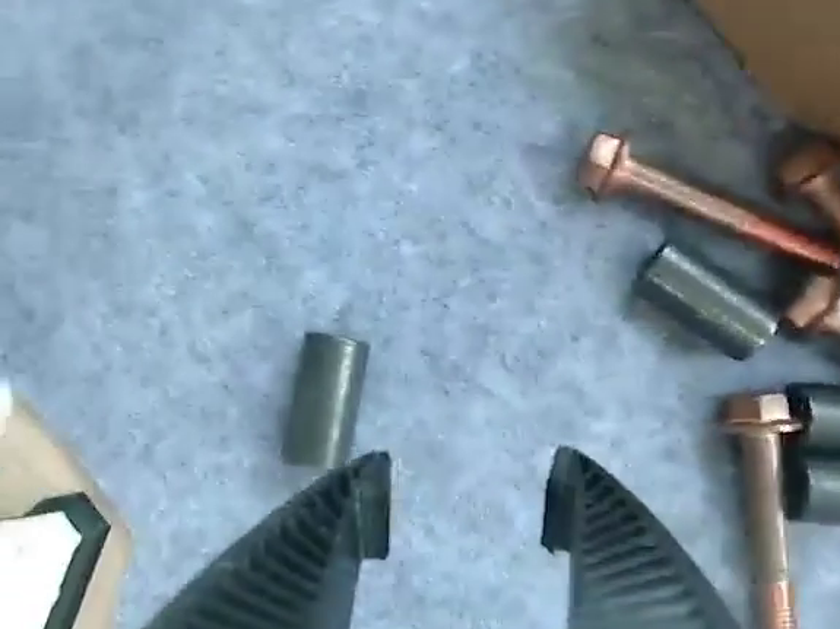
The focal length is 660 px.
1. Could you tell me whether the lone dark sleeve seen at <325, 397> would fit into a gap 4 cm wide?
Yes.
